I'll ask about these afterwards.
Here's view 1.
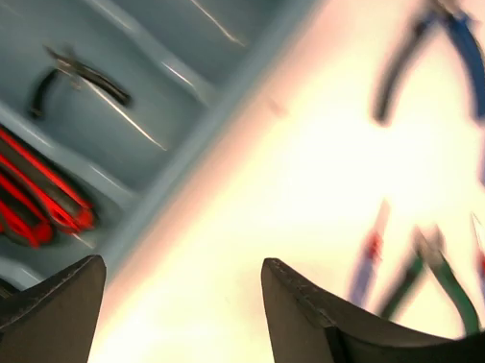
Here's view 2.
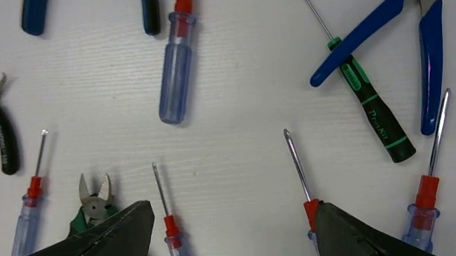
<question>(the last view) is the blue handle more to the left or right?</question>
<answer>right</answer>
